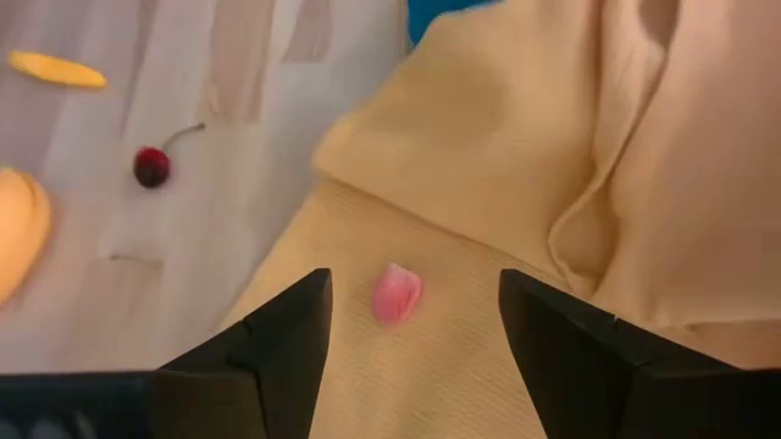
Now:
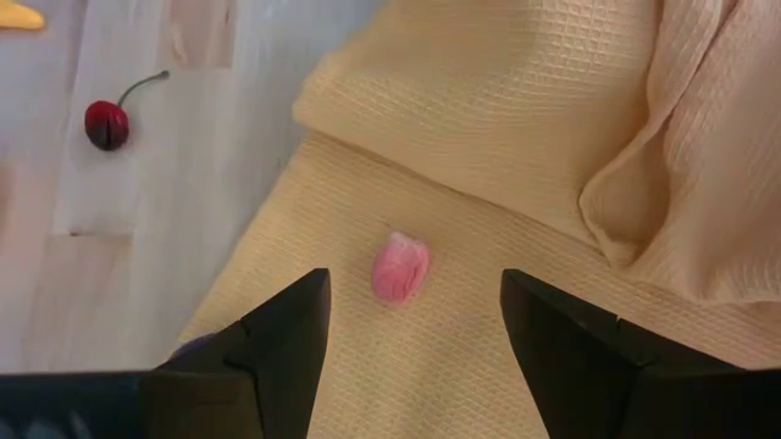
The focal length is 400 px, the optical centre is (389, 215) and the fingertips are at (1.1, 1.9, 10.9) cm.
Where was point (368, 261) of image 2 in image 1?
[369, 288]
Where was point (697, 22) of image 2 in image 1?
[625, 103]
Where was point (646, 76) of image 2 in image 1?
[591, 141]
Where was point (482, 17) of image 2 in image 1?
[468, 91]
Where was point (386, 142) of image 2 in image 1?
[387, 187]
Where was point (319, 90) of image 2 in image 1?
[334, 144]
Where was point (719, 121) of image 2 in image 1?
[650, 177]
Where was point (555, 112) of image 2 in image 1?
[526, 165]
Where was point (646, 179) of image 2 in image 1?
[599, 224]
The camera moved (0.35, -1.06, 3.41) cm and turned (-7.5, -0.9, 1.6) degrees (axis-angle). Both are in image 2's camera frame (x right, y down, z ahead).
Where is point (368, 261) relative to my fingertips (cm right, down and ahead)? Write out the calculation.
Same point in image 1: (369, 288)
Lens distortion: small
With the camera's turn undone = (369, 288) rotated by (7.5, 0.9, -1.6) degrees = (377, 235)
Parallax in y = 235 - 261 = -26 px
Pixels from centre = 235 - 215 = 20 px
Depth = (focal length * move down - pixels from centre * move ahead) / parallax = (400 * (-1.06) - 20 * 3.41) / (-26) = (-424 - 68.2) / (-26) = -492.2 / (-26) = 18.9 cm
Right of the camera = (x - centre x) * depth / focal length = (368 - 389) * 18.9 / 400 = -1.0 cm
Down from the camera = (y - centre y) * depth / focal length = (261 - 215) * 18.9 / 400 = 2.2 cm
From the fingertips = (right, down, depth) - fingertips = (-1.0, 2.2, 18.9) - (1.1, 1.9, 10.9) = (-2.1, 0.3, 8.0) cm
Between the fingers? no
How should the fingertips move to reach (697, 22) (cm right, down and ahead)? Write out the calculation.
Same point in image 1: (625, 103)
Lens distortion: small
With the camera's turn undone = (625, 103) rotated by (7.5, 0.9, -1.6) degrees = (641, 35)
Parallax in x = 641 - 697 = -56 px
Pixels from centre = 641 - 389 = 252 px
Depth = (focal length * move right - pixels from centre * move ahead) / parallax = (400 * 0.35 - 252 * 3.41) / (-56) = (140 - 859.32) / (-56) = -719.32 / (-56) = 12.8 cm
Right of the camera ~ 10.0 cm
Down from the camera ~ -6.3 cm
From the fingertips = (right, down, depth) - fingertips = (10.0, -6.3, 12.8) - (1.1, 1.9, 10.9) = (8.9, -8.2, 1.9) cm
Between the fingers? no
